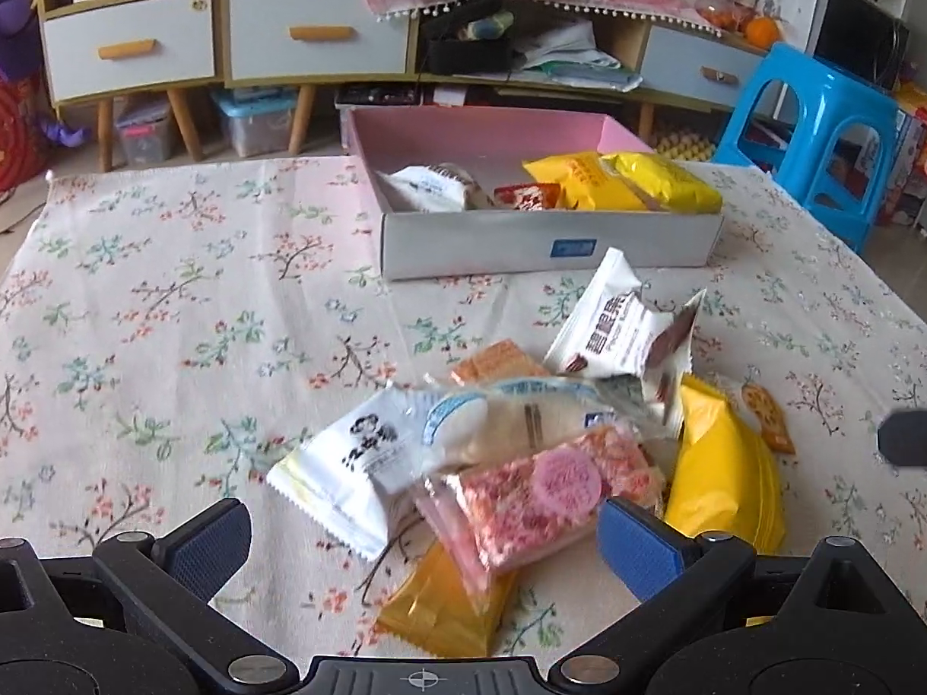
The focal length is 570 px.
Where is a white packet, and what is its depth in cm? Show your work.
Location: (350, 474)
Opposite edges: (318, 521), (423, 390)
Apparent span = √((423 - 318)² + (521 - 390)²) = 168 px
True span ≈ 7.1 cm
Depth = focal length · true span / apparent span = 570 · 7.1 / 168 = 24.1 cm
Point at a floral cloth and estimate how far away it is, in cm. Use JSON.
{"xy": [177, 324], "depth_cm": 30.9}
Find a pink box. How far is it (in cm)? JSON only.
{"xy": [490, 141], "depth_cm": 49.1}
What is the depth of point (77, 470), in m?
0.23
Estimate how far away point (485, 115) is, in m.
0.47
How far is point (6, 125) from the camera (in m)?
0.96
